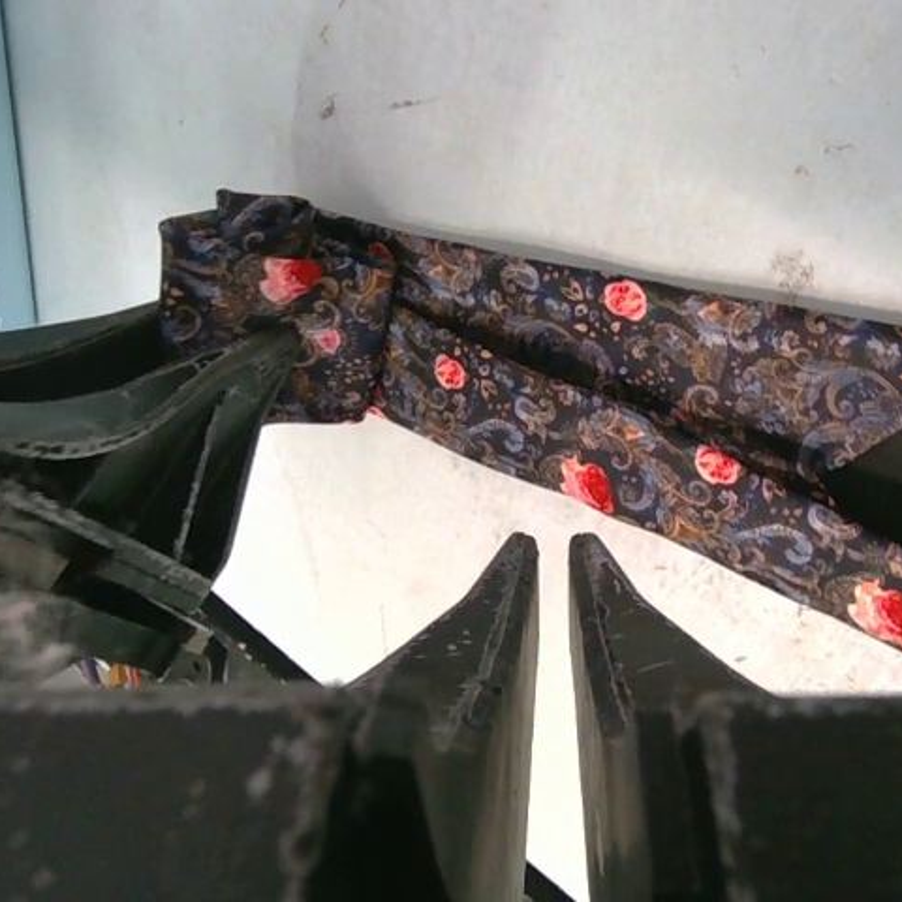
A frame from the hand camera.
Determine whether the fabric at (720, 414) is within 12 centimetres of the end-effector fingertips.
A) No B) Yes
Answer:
B
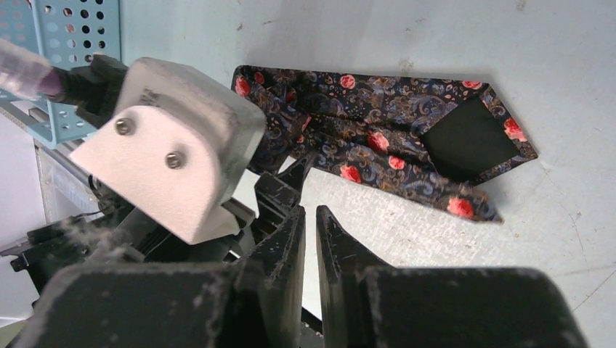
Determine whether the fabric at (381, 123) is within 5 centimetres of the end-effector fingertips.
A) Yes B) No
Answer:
B
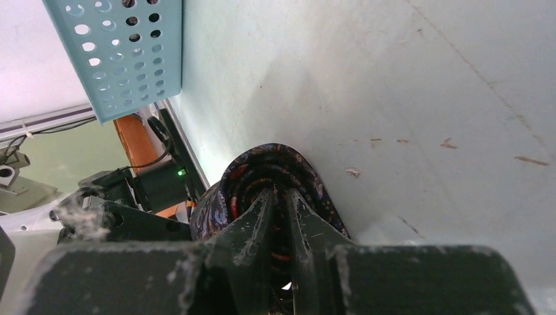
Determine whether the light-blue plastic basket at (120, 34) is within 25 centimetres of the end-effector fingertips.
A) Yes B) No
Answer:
A
